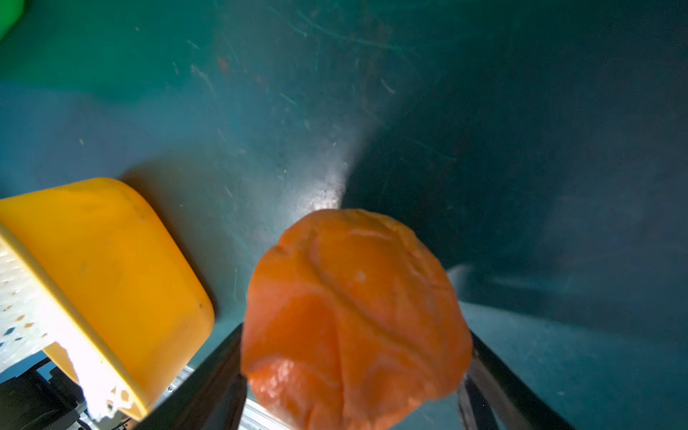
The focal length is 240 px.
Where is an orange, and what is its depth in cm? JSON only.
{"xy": [357, 345], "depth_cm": 6.4}
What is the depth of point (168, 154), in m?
0.148
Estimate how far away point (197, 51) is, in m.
0.111
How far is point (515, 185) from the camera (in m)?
0.081
